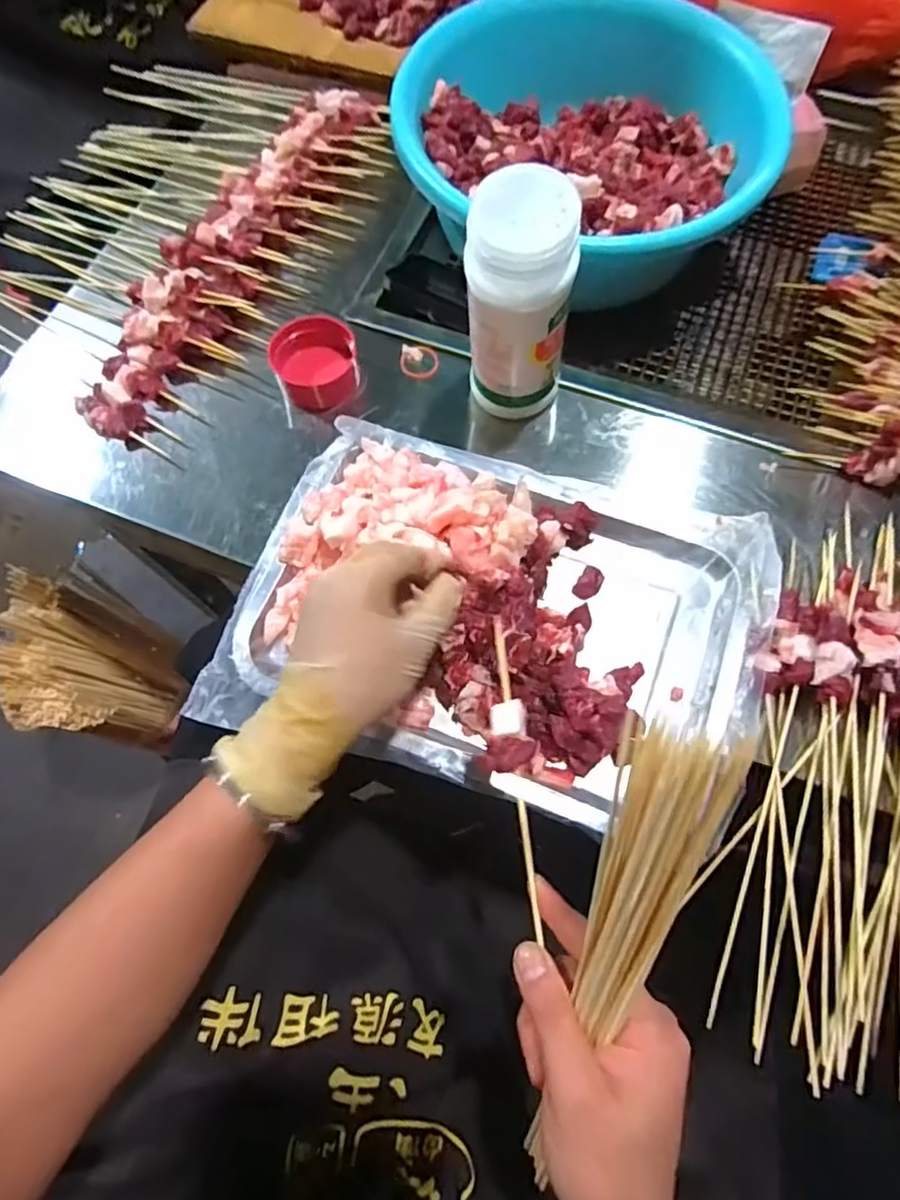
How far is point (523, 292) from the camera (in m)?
0.368
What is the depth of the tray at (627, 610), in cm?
38.6
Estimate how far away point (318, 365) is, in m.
0.453
